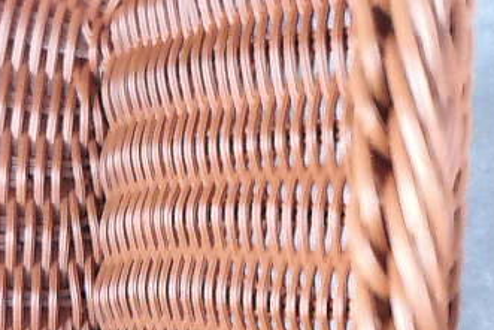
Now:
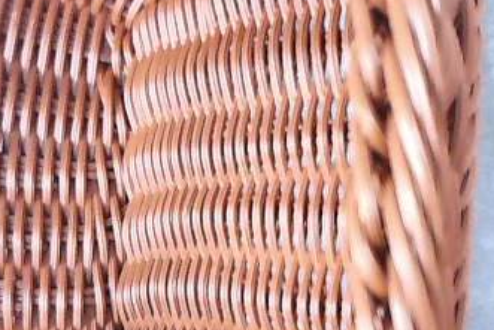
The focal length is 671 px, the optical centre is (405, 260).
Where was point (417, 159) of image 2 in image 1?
moved
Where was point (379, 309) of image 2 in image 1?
moved
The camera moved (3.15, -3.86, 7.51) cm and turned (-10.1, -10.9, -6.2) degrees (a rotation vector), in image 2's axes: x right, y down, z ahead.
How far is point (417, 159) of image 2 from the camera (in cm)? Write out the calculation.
Same point in image 1: it moved, so can't triangulate
Depth ≈ 9.1 cm
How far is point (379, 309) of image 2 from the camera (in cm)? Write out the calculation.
Same point in image 1: it moved, so can't triangulate
Depth ≈ 9.4 cm
